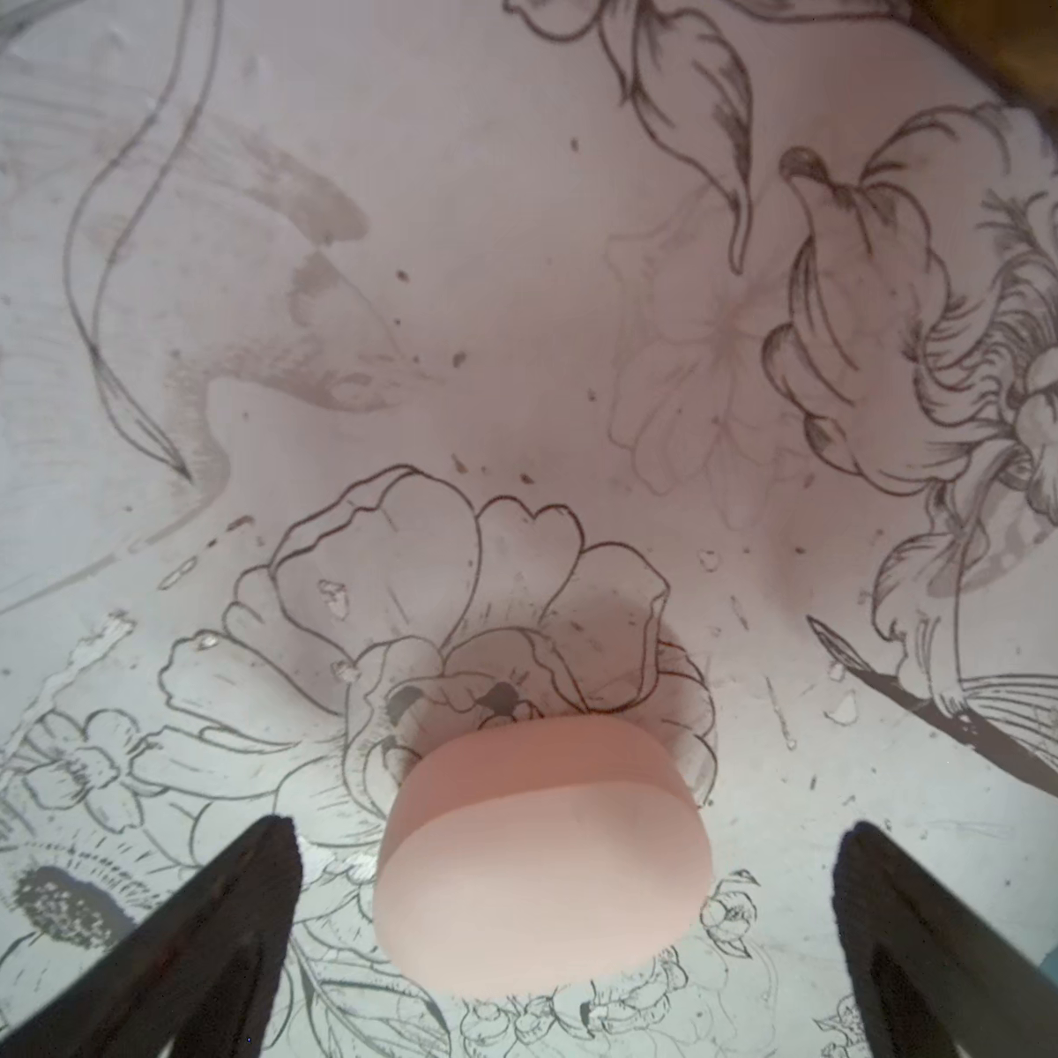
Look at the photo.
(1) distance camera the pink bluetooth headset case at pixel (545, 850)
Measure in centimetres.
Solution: roughly 9.8 centimetres
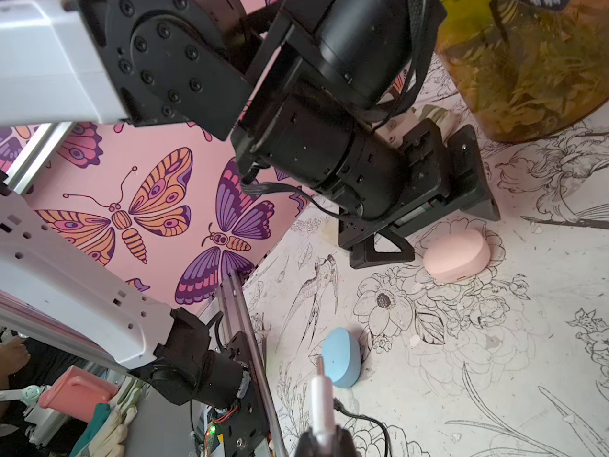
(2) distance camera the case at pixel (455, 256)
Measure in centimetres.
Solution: roughly 30.6 centimetres
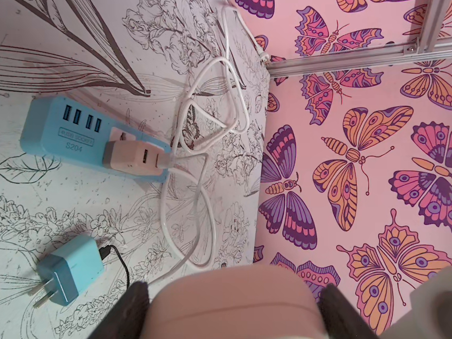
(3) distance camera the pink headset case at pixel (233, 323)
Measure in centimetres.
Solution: roughly 7.5 centimetres
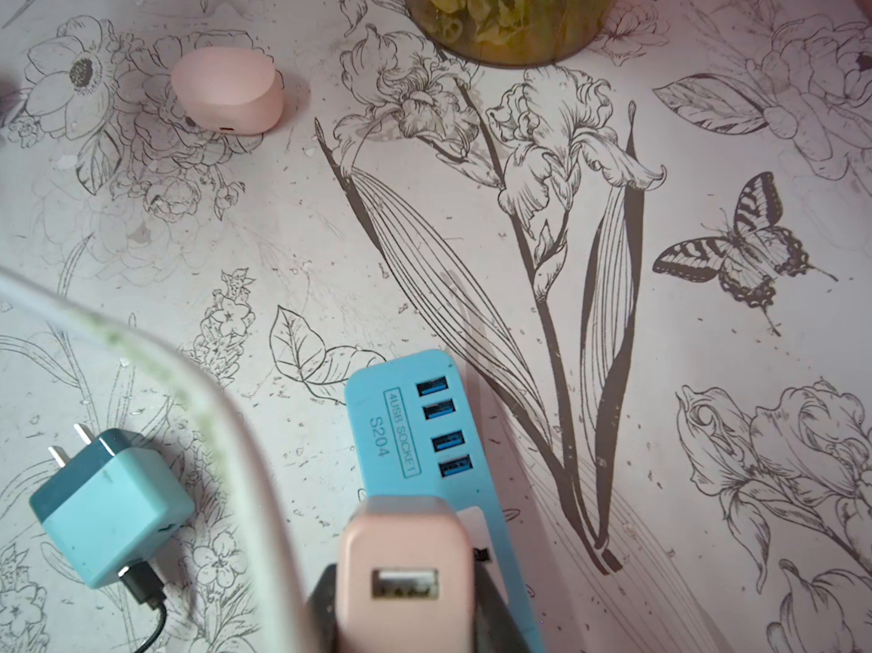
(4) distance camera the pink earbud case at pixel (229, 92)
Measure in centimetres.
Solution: roughly 22.7 centimetres
